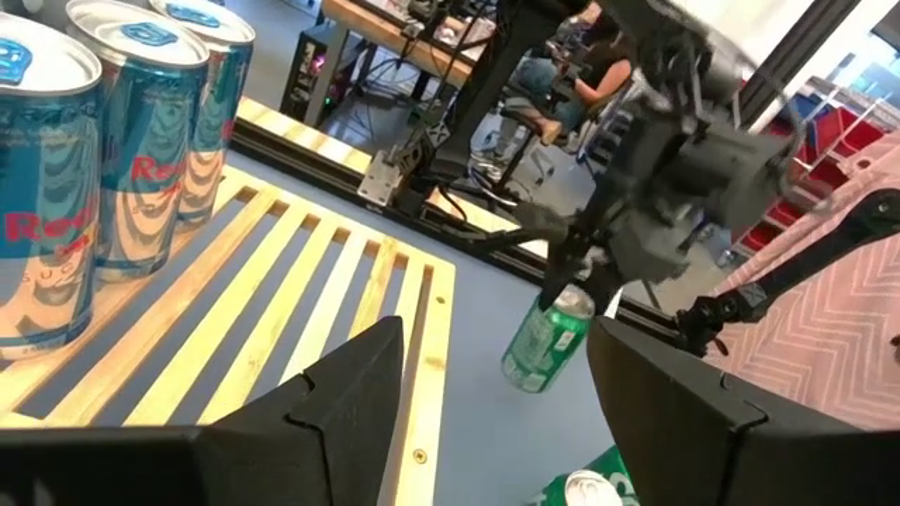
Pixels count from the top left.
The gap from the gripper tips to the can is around 39.5 centimetres.
